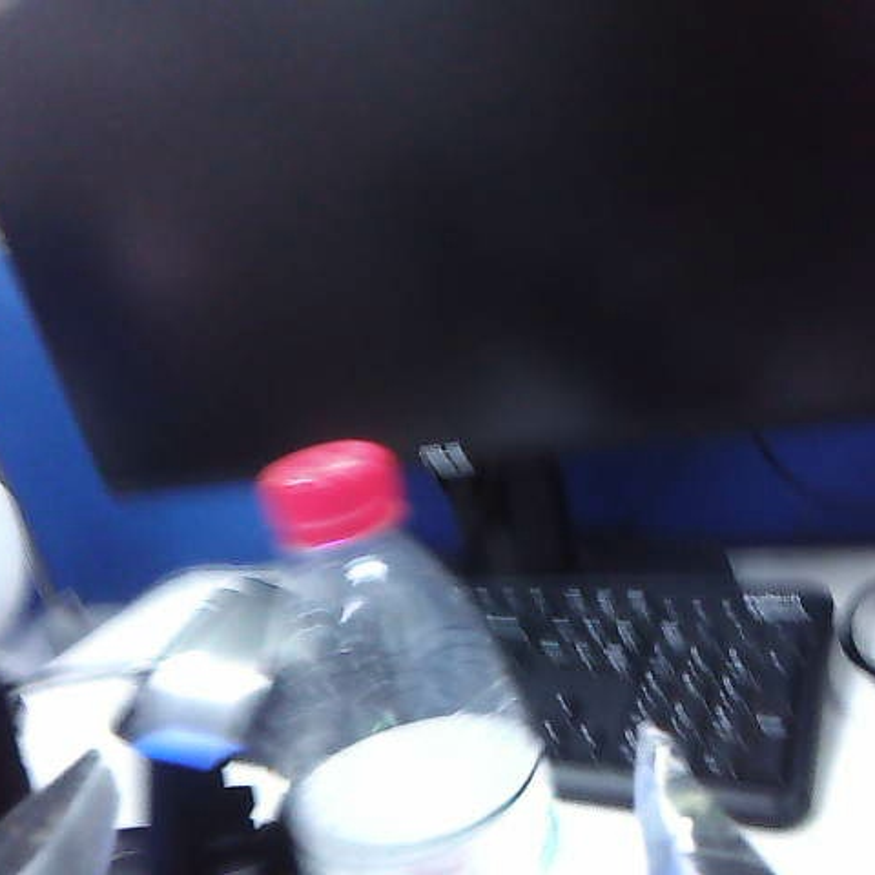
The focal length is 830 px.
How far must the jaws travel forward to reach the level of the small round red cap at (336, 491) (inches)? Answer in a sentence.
For the fingertips to be even with the small round red cap at (336, 491), the arm must advance 3.5 inches.
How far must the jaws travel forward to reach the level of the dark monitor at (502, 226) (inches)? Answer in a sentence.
For the fingertips to be even with the dark monitor at (502, 226), the arm must advance 14.2 inches.
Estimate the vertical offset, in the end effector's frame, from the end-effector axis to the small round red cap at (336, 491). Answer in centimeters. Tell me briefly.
Shift 2.7 centimeters down.
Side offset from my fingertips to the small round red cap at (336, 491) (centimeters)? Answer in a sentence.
I need to move sideways to line up with the small round red cap at (336, 491), and the move is 1.9 centimeters to the left.
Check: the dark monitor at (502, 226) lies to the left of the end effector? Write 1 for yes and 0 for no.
0
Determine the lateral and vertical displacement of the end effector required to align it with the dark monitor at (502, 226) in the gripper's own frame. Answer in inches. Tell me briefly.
You'd move 1.0 inches to the right and 2.0 inches down.
